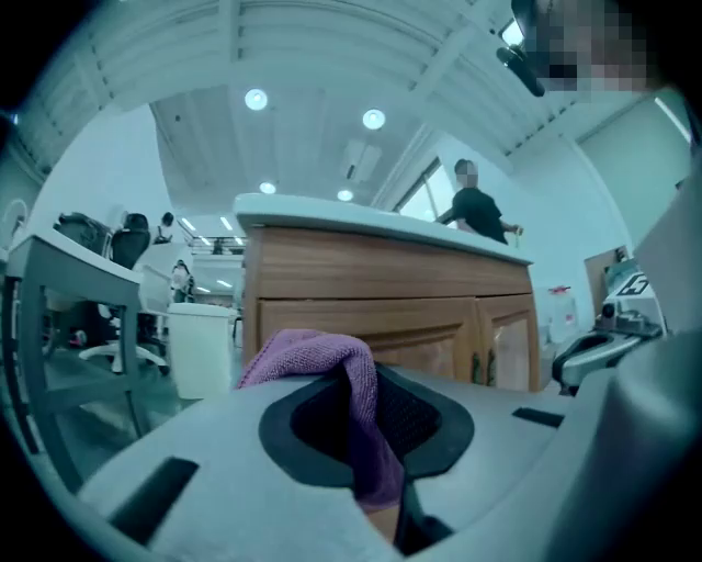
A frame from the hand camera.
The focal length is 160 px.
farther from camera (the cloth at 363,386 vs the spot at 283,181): spot at 283,181
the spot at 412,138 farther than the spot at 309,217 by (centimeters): 344
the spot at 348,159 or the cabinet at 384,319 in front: cabinet at 384,319
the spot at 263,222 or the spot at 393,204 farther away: spot at 393,204
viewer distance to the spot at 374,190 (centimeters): 579
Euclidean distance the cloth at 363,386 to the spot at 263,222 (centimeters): 16
